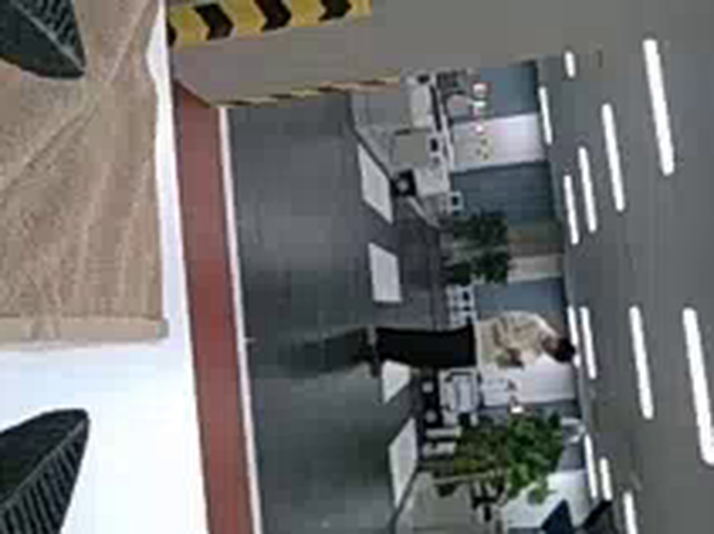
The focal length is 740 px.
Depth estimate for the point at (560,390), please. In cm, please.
That's 931 cm.
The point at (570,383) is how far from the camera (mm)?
The camera is 9294 mm from the point at (570,383).
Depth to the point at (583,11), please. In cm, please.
Around 244 cm.
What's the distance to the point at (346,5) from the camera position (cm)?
It's roughly 222 cm from the lens.
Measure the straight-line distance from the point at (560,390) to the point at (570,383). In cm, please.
Roughly 15 cm.
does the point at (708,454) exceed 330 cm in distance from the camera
yep
